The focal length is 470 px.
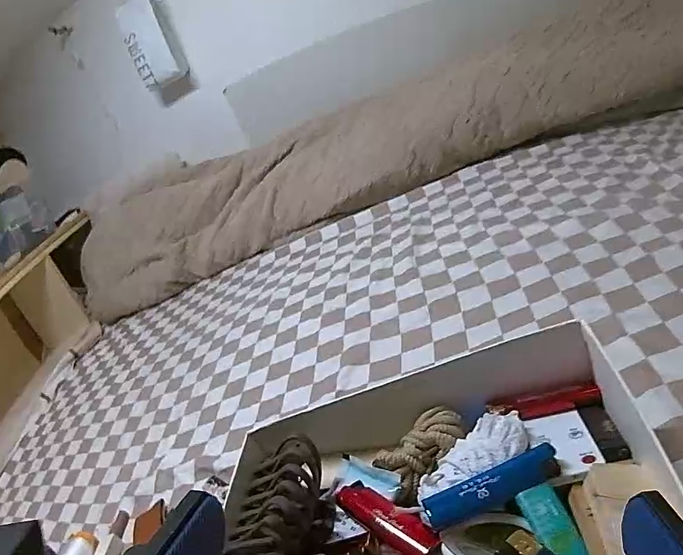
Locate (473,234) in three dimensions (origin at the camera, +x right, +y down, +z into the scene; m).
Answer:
(0.201, -0.069, 0.706)

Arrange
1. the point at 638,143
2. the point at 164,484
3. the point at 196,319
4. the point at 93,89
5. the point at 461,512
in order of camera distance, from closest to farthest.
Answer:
the point at 461,512 → the point at 164,484 → the point at 638,143 → the point at 196,319 → the point at 93,89

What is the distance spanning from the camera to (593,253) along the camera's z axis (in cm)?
51.7

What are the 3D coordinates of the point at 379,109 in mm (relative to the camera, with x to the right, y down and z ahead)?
(77, -402, 1066)

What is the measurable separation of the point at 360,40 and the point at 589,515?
1.240 m

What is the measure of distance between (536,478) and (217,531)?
0.613ft

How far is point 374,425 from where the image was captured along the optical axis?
1.068 ft

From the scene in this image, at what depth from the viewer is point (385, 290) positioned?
0.679 meters

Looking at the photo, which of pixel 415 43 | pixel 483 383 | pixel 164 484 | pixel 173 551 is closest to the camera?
pixel 173 551

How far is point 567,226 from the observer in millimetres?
596

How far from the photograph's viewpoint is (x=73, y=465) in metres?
0.696

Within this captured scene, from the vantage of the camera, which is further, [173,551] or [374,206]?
[374,206]

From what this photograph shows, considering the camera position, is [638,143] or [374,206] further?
[374,206]

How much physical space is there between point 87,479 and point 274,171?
0.798 m

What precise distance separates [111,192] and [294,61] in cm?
66.6

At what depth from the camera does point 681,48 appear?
732 millimetres

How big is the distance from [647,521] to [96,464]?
0.808 m

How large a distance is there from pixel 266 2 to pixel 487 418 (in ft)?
4.155

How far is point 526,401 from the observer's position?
0.293 metres

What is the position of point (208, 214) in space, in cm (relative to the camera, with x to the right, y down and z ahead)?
(-34.2, -16.8, 116.6)

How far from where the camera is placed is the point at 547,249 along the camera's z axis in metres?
0.571

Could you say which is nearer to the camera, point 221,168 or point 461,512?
point 461,512

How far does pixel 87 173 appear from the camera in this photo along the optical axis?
1409mm
